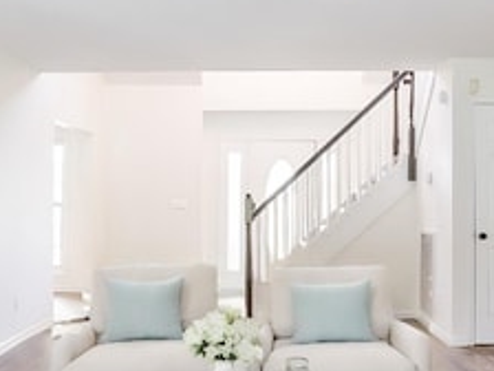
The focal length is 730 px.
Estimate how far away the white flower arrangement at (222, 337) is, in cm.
306.4
